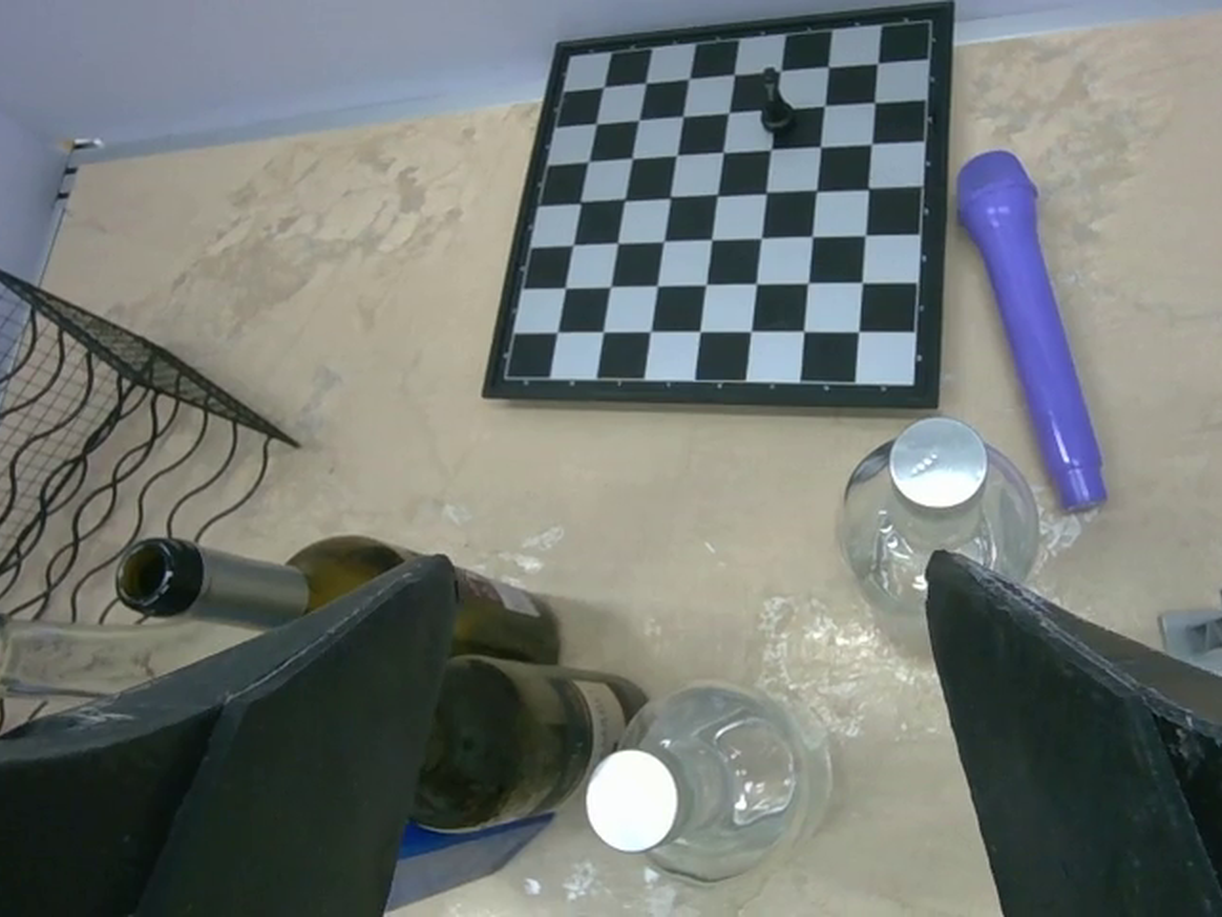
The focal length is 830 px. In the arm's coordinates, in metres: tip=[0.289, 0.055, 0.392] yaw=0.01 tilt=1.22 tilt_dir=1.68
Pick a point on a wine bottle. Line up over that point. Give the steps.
Wine bottle: at (180, 581)
Spot straight below the gripper: (865, 755)
Gap right in the image ≈ -0.211 m
Gap up in the image ≈ 0.044 m
Image right, in the arm's axes = (cos(yaw), sin(yaw)) = (cos(0.01), sin(0.01)) = (1.000, 0.010)
Image up, in the arm's axes = (-sin(yaw), cos(yaw)) = (-0.010, 1.000)
Move = gap right × image right + gap up × image up = -0.211 × (1.000, 0.010) + 0.044 × (-0.010, 1.000) = (-0.211, 0.042) m
New position = tip + move = (0.289, 0.055) + (-0.211, 0.042) = (0.078, 0.097) m
Distance to move = √((-0.211)² + 0.042²) = 0.215 m
Already lined up (within 0.02 m)? 0.215 ≥ 0.02, so no
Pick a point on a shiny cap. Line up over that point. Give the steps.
Shiny cap: at (938, 449)
Spot straight below the gripper: (865, 755)
Gap right in the image ≈ 0.053 m
Gap up in the image ≈ 0.083 m
Image right, in the arm's axes = (cos(yaw), sin(yaw)) = (cos(0.01), sin(0.01)) = (1.000, 0.010)
Image up, in the arm's axes = (-sin(yaw), cos(yaw)) = (-0.010, 1.000)
Move = gap right × image right + gap up × image up = 0.053 × (1.000, 0.010) + 0.083 × (-0.010, 1.000) = (0.052, 0.084) m
New position = tip + move = (0.289, 0.055) + (0.052, 0.084) = (0.341, 0.139) m
Distance to move = √(0.052² + 0.084²) = 0.099 m
Already lined up (within 0.02 m)? 0.099 ≥ 0.02, so no
